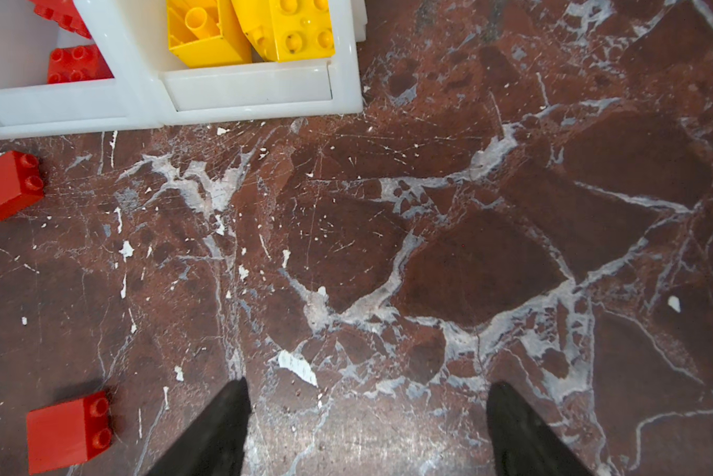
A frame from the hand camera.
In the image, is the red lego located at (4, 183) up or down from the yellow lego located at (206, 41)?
down
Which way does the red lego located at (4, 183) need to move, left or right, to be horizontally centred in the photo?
right
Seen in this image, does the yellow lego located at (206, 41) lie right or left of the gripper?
left
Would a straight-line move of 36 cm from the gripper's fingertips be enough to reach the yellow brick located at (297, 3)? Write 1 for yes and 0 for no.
1
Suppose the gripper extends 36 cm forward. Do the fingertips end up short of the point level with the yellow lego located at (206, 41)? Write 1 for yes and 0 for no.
0
